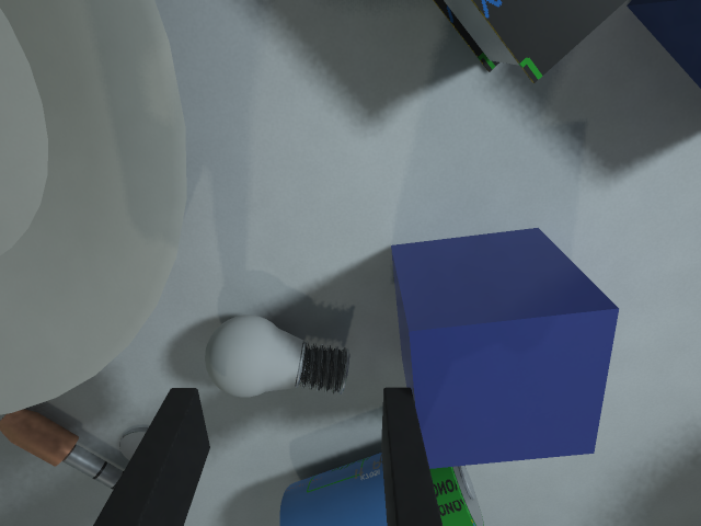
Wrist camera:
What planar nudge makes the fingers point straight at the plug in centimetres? Move the gripper 8.5 cm to the left and 4.2 cm down.
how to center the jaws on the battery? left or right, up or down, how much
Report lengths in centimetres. Adjust 1.8 cm to the right and 5.0 cm down.
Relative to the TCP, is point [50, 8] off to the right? nope
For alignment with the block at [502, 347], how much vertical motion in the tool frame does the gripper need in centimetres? Approximately 2.4 cm up.
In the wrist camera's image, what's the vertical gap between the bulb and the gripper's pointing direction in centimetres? You need 0.2 cm up.
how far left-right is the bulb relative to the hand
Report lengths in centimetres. 0.8 cm to the left, more or less.
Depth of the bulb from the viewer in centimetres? Roughly 12.0 cm from the viewpoint.
